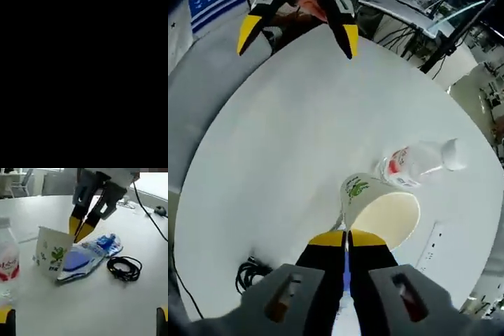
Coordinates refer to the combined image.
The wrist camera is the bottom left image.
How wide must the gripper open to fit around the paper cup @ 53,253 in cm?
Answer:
5.1 cm
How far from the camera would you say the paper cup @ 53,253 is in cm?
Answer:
25.9 cm
